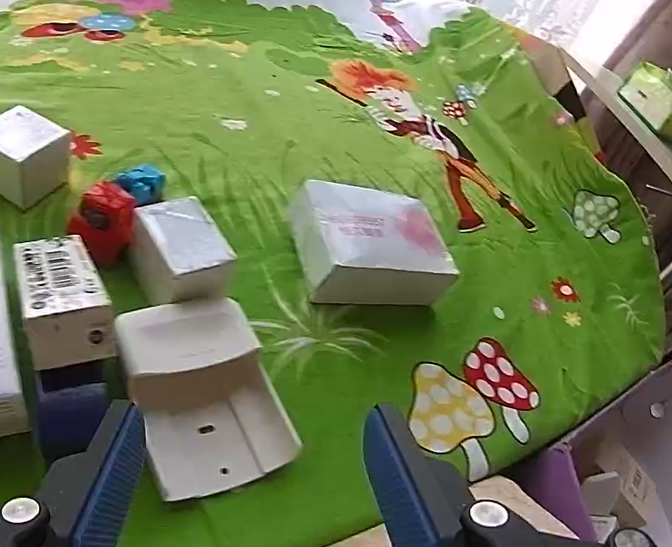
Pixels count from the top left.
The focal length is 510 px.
What distance separates the red block at [104, 222] from the camera?
=> About 22.7 centimetres.
From where this photo was taken, how far away is the barcoded box at [61, 297]?
=> About 16.8 centimetres.
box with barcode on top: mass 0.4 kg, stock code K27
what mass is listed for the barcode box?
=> 0.4 kg
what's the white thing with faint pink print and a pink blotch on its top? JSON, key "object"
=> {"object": "box"}
What is the true 3D distance from the green cartoon-printed cloth at [178, 101] to the barcoded box at [61, 297]?
=> About 23.8 centimetres.
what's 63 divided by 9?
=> 7
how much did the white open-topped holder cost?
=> I can't tell its price from a photo.
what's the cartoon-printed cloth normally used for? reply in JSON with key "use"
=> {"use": "covering and protecting a table or other surface"}
